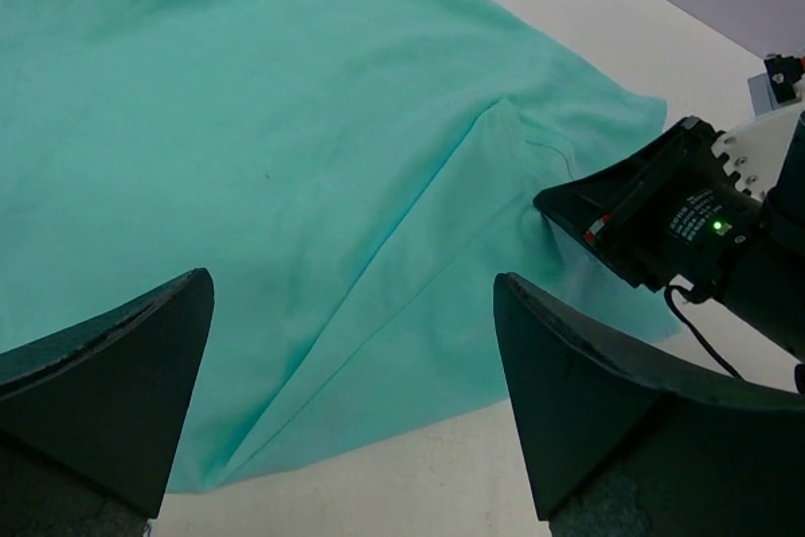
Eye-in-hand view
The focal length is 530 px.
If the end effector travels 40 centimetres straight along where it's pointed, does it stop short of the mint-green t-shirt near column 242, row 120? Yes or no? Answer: No
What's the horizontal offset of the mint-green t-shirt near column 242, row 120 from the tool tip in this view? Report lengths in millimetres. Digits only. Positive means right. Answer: -75
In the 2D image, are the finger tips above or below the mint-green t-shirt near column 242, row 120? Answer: Below
